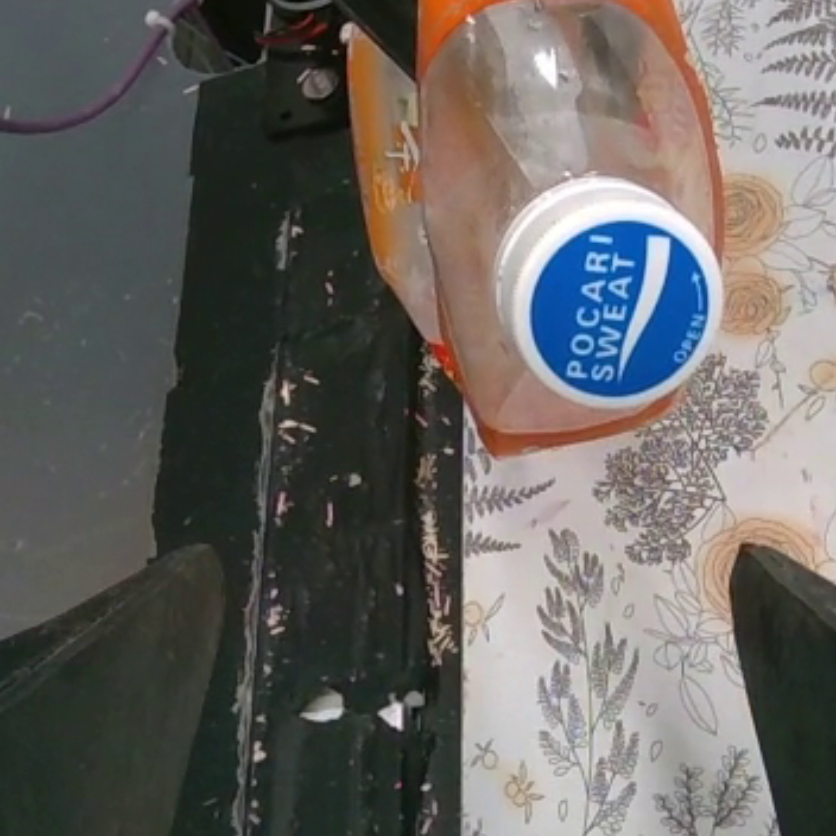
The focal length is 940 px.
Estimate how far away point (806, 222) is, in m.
0.363
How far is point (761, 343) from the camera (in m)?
0.351
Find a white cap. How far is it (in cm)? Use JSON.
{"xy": [609, 281], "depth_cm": 12.5}
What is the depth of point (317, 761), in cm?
34.8
